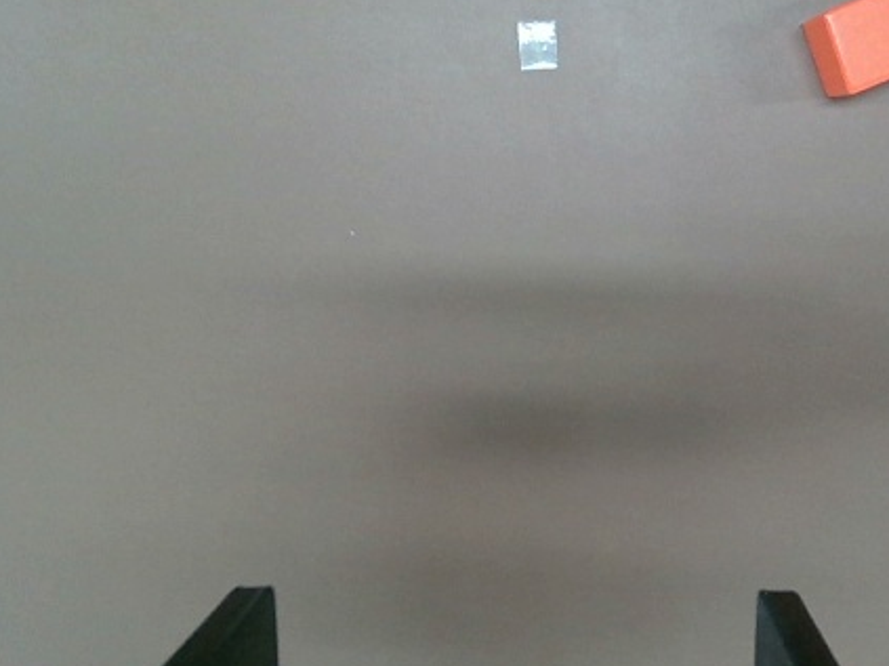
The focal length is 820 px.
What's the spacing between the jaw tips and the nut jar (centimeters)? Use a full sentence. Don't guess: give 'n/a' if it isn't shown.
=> n/a
